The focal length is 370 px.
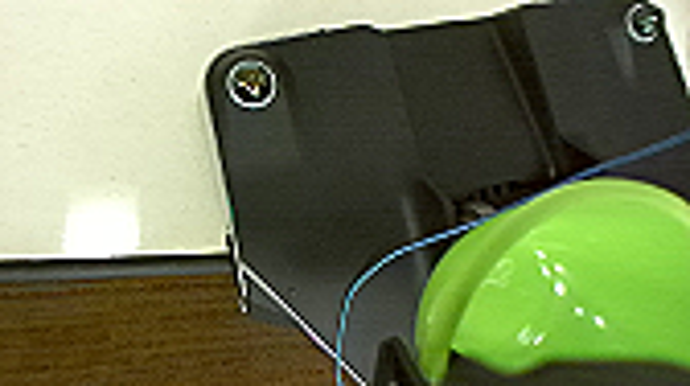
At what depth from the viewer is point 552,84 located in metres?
0.500

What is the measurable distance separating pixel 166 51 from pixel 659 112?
803 mm

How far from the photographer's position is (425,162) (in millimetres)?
467

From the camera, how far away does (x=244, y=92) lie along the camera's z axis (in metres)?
0.418

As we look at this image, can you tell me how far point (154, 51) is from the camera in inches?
27.03

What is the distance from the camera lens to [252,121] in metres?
0.413

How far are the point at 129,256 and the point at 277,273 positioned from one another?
0.426m

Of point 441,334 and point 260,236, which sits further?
point 260,236

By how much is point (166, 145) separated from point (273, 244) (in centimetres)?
40.4

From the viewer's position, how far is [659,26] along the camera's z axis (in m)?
0.524

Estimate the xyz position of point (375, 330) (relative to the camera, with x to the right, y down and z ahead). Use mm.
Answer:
(32, 145, 392)

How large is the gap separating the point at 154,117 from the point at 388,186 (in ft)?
1.627

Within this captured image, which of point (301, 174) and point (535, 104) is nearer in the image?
point (301, 174)

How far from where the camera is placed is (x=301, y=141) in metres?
0.419

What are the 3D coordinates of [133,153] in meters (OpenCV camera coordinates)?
(-0.376, -0.070, 0.664)

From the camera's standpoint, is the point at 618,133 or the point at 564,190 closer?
the point at 564,190

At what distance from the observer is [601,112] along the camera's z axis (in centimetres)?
50.6

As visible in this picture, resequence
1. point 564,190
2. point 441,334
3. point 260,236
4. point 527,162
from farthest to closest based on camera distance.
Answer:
point 527,162
point 260,236
point 441,334
point 564,190

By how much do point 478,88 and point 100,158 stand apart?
63.0 cm

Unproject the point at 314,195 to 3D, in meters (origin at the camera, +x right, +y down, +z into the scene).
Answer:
(-0.034, 0.002, 0.411)

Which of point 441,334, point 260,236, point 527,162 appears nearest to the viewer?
point 441,334

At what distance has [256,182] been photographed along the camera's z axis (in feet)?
1.329

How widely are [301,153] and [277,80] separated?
0.090 metres
